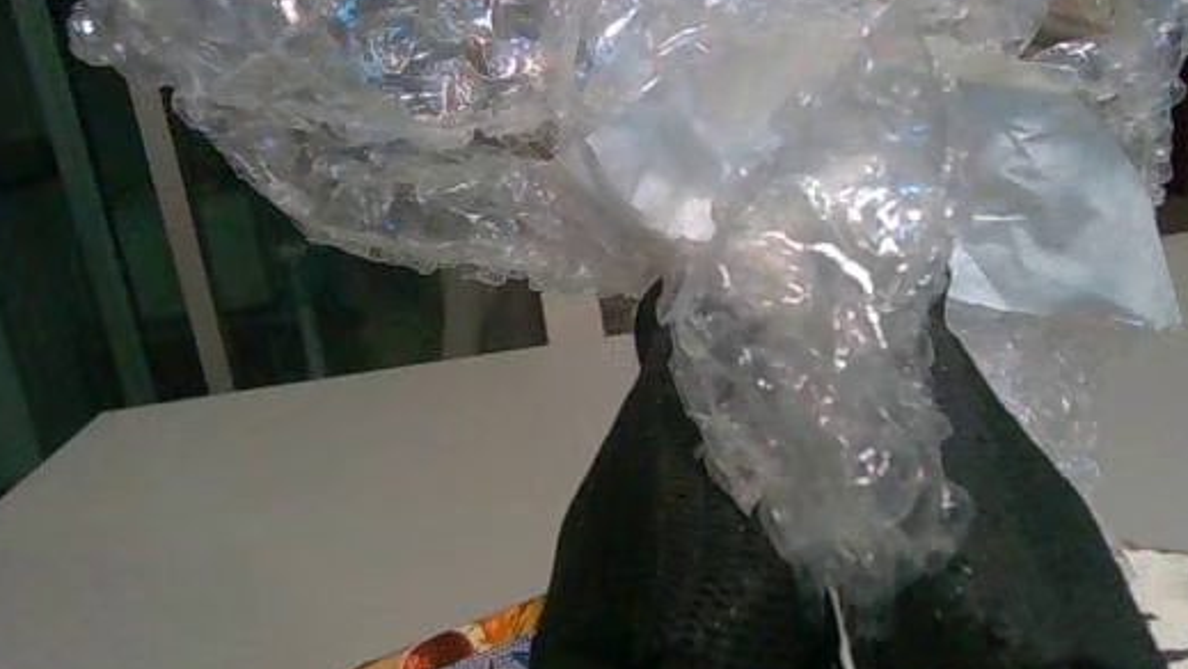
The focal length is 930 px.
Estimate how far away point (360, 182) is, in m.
0.099
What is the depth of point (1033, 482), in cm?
6.4
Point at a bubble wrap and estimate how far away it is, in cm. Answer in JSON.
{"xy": [607, 24], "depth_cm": 8.6}
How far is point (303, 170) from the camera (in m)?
0.100
